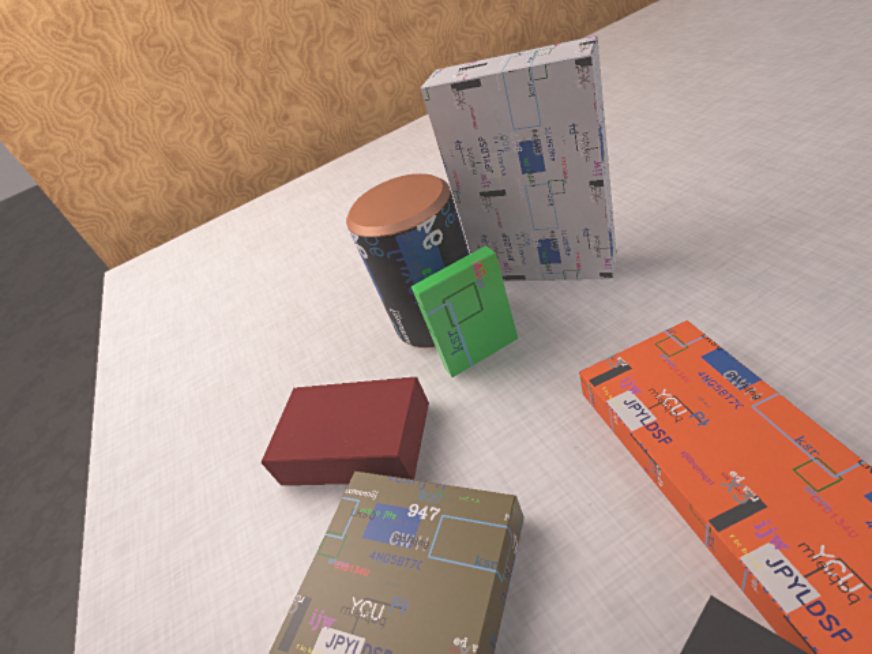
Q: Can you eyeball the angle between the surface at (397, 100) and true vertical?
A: 0 deg
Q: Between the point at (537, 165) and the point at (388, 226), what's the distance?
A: 11.0 centimetres
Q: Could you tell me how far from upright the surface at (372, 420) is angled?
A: 90 deg
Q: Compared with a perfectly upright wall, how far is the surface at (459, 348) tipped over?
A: 0 deg
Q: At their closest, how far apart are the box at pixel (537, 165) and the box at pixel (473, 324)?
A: 5.7 centimetres
